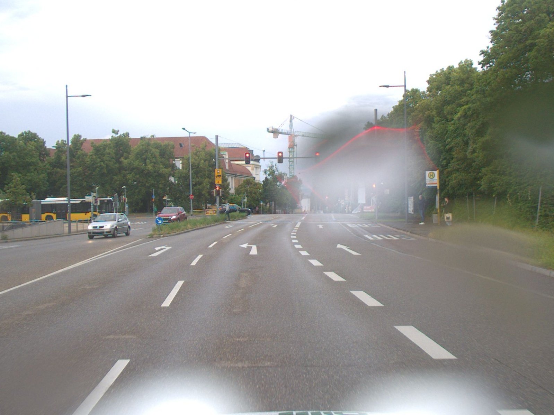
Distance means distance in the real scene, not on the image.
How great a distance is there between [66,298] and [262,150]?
144ft

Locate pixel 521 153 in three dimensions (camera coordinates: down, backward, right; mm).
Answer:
(-2684, -28872, 12798)

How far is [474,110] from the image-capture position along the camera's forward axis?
1276 inches

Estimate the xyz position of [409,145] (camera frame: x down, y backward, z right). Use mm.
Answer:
(-5193, -48305, 11514)

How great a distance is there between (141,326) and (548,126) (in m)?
24.6

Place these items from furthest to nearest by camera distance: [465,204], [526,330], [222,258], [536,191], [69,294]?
[465,204] > [536,191] > [222,258] > [69,294] > [526,330]

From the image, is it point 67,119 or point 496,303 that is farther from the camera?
point 67,119

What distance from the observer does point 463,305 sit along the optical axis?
8.45 meters

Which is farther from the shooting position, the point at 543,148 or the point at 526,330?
the point at 543,148

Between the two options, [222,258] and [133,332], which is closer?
[133,332]

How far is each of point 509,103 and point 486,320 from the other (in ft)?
81.1

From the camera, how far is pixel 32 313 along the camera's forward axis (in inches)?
315

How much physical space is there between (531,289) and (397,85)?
3062 centimetres

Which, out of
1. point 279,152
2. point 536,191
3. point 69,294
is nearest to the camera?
point 69,294

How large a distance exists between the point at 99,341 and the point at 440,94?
4142 cm

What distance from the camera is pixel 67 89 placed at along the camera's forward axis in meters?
40.9

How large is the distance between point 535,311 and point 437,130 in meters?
35.1

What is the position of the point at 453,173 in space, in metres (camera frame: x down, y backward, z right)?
(-2.24, -38.50, 12.29)

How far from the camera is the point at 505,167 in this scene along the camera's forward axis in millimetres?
28860

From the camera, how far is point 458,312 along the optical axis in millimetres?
7896

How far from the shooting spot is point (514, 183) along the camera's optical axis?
27.6 meters

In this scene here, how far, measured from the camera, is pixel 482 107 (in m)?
30.0

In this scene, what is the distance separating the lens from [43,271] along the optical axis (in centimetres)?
1423
